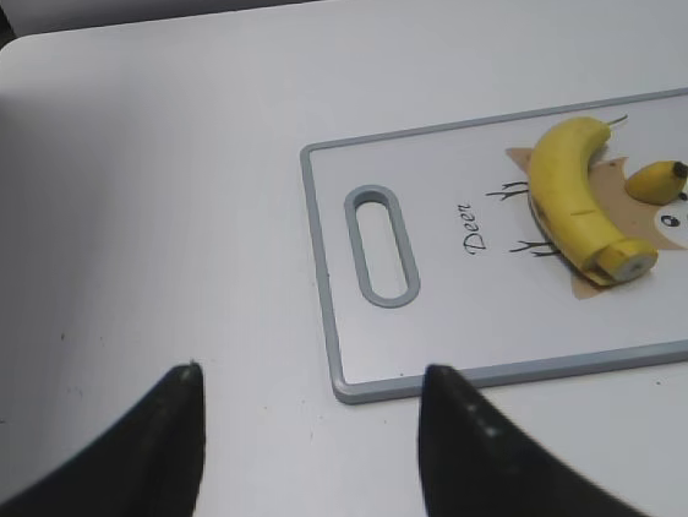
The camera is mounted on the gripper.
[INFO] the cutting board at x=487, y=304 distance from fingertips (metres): 0.284
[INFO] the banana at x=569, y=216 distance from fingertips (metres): 0.316
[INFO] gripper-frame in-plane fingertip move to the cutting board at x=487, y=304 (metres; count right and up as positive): (0.115, -0.093)
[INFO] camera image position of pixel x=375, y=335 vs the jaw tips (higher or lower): higher
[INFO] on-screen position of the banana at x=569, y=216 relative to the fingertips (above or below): above
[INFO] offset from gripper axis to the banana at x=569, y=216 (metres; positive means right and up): (0.167, -0.042)
